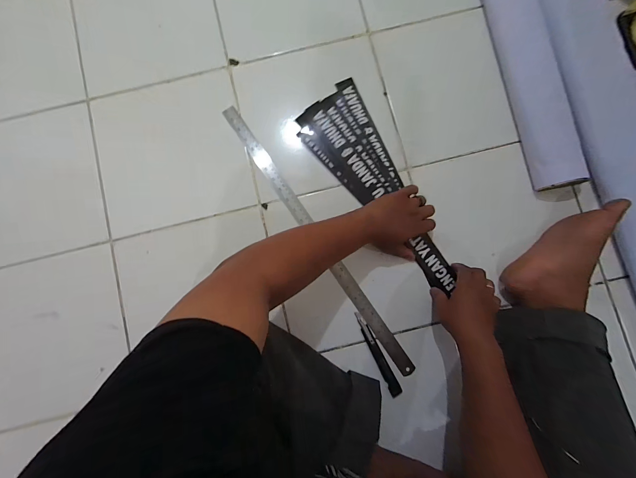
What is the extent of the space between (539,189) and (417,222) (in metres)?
0.261

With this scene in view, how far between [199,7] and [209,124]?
0.861ft

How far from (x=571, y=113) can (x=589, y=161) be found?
9.6cm

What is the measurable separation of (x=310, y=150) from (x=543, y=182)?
45.3cm

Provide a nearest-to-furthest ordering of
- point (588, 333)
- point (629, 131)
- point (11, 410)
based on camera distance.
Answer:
point (588, 333)
point (11, 410)
point (629, 131)

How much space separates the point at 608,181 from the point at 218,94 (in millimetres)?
919

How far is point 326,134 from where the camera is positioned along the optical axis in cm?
57.4

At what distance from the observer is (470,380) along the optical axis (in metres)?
0.429

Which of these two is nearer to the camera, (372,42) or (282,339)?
(282,339)

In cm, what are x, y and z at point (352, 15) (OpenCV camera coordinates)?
(7.1, -46.8, 60.8)

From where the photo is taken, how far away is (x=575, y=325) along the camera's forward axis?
45.0 cm

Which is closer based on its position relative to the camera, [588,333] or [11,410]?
[588,333]

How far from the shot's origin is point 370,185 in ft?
1.845

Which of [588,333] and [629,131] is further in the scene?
[629,131]

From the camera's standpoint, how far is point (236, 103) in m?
0.592

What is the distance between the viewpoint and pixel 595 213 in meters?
0.502

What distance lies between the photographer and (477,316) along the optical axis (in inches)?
17.56

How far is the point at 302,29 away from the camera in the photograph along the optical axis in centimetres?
61.8

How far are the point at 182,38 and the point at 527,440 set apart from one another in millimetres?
908

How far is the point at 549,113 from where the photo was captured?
22.25 inches

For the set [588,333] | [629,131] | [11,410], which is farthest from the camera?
[629,131]

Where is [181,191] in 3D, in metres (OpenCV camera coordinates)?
(-0.275, -0.096, 0.581)

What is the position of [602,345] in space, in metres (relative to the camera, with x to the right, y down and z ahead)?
(0.448, 0.168, 0.456)
